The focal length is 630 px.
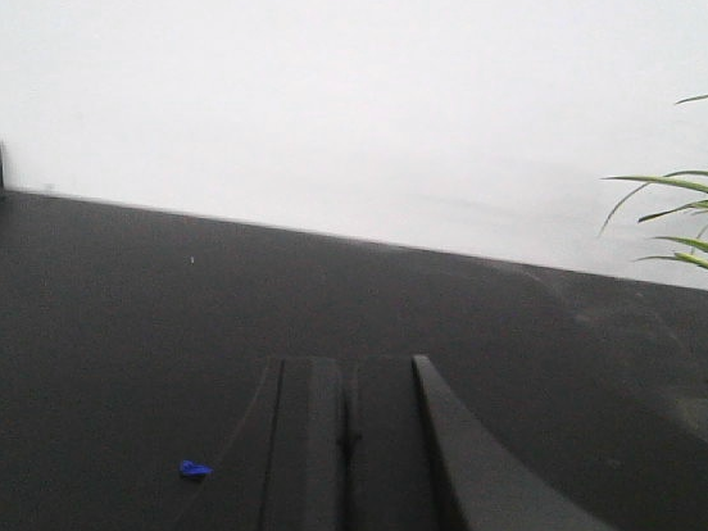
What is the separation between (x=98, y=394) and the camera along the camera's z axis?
538 millimetres

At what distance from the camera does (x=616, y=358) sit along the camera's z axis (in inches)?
29.22

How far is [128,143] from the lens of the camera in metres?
0.837

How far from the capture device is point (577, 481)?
0.550 metres

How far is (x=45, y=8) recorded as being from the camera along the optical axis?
29.70 inches

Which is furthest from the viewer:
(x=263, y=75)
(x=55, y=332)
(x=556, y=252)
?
(x=556, y=252)

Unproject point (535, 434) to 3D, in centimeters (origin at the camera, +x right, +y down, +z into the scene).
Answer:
(16.7, 15.5, 59.6)

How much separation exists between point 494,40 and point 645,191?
1.022ft

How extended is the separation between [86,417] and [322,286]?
0.325 m

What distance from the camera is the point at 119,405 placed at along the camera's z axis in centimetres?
53.0

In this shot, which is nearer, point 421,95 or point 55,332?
point 55,332

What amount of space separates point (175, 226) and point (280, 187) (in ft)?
0.494

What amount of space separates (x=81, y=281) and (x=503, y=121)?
55.6 cm

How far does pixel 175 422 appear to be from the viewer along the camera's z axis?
20.67 inches

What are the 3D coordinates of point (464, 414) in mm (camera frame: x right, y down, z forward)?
(17, 23, 98)

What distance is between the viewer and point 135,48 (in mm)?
779

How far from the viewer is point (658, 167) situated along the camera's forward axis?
880mm

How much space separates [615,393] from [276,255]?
42.5cm

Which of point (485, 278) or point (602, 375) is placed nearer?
point (602, 375)

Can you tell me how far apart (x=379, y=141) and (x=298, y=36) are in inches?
6.74

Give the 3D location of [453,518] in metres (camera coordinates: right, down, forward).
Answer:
(0.012, 0.030, 0.076)

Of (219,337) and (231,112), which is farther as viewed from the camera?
(231,112)

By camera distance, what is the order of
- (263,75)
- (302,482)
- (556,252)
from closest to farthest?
(302,482), (263,75), (556,252)
